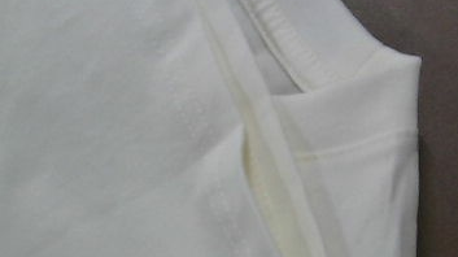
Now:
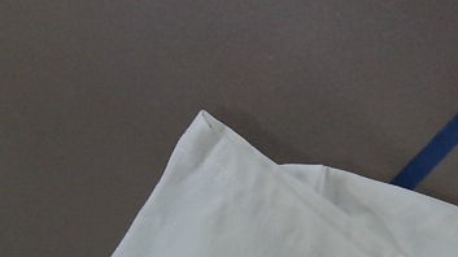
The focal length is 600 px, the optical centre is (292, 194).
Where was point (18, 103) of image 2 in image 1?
out of view
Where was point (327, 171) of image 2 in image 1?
out of view
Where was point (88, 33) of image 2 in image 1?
out of view
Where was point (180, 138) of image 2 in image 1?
out of view
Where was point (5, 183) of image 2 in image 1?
out of view
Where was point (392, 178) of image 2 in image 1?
out of view
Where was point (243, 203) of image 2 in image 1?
out of view
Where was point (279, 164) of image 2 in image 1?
out of view
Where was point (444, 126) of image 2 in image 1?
out of view
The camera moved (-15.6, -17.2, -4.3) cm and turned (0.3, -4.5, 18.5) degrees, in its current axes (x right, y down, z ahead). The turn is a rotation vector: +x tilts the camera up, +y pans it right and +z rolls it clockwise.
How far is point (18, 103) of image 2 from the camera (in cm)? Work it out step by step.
Same point in image 1: out of view, so can't triangulate
Estimated depth ≈ 33.0 cm
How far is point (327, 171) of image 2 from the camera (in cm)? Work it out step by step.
Same point in image 1: out of view, so can't triangulate
Estimated depth ≈ 28.6 cm
